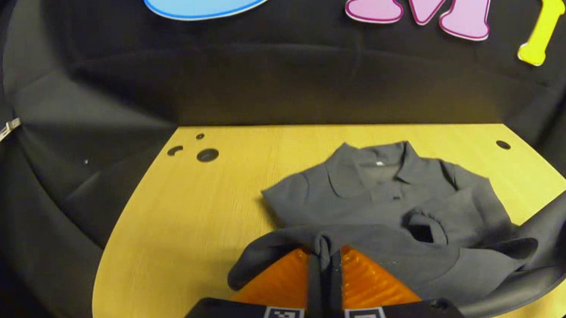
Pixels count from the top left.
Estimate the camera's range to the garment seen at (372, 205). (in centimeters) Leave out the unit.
38.4
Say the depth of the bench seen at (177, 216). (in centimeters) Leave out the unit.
40.4
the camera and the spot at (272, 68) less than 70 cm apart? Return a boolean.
True
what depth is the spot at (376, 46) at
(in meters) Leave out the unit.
0.417
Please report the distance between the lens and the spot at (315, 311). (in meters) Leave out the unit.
0.078
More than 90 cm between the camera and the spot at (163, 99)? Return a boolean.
False
